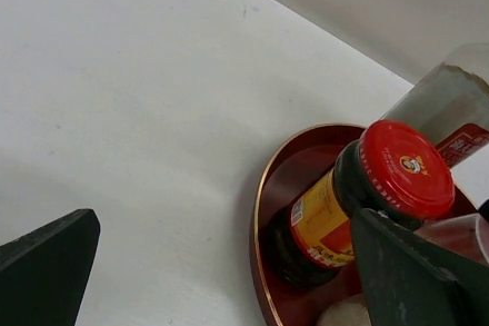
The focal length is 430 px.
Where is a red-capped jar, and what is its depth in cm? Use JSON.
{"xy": [391, 170], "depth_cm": 24.2}
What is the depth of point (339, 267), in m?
0.31
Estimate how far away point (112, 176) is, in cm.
32.1
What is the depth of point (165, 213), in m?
0.32
